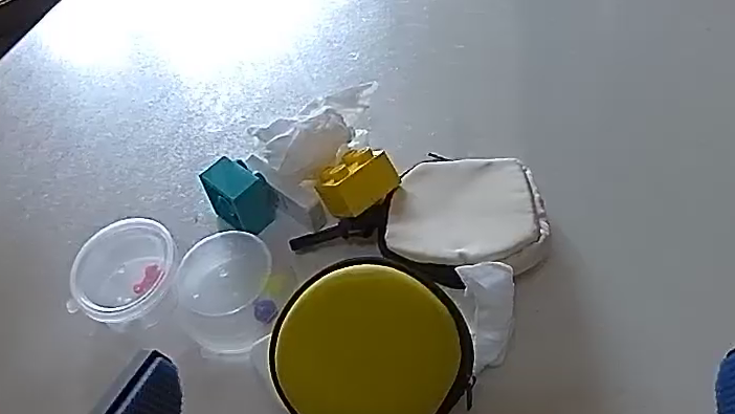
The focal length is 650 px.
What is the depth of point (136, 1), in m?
0.523
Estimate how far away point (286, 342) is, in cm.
24.3
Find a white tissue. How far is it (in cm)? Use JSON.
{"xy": [488, 282], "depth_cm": 26.3}
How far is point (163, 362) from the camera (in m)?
0.102
